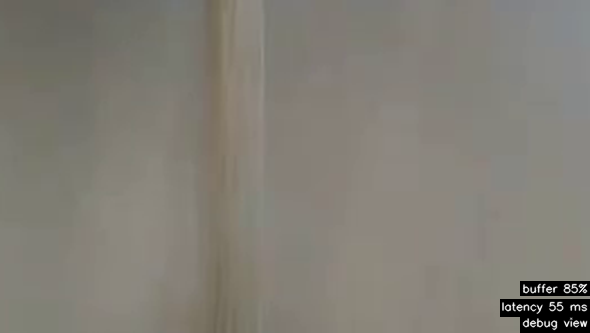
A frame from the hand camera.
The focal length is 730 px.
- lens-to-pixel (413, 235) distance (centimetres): 13.2
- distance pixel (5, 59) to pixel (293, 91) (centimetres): 5.2
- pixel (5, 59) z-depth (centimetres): 12.6
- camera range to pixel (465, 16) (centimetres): 14.5
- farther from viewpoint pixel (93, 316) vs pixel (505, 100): pixel (505, 100)
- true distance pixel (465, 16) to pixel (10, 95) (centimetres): 8.4
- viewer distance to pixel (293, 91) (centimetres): 13.5
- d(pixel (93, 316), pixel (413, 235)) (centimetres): 5.7
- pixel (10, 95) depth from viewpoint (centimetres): 12.5
